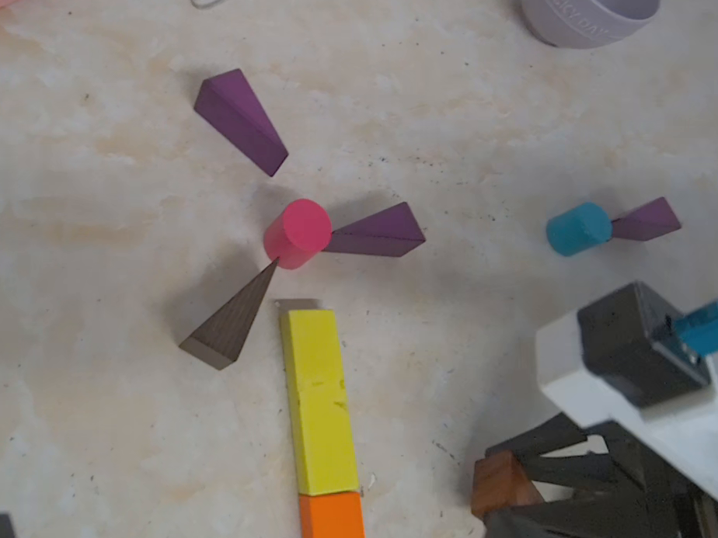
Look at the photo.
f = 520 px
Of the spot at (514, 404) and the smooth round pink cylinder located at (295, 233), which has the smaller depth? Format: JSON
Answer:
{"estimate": "smooth round pink cylinder located at (295, 233)"}
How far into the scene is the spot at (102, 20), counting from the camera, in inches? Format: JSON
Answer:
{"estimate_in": 11.4}
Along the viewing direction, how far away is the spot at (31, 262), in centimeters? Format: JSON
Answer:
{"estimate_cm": 23.3}
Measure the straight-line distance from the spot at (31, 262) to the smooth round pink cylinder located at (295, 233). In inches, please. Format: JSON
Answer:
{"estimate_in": 5.5}
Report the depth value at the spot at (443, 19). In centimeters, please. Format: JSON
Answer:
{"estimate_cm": 44.8}
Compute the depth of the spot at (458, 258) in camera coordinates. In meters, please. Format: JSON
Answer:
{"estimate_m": 0.378}
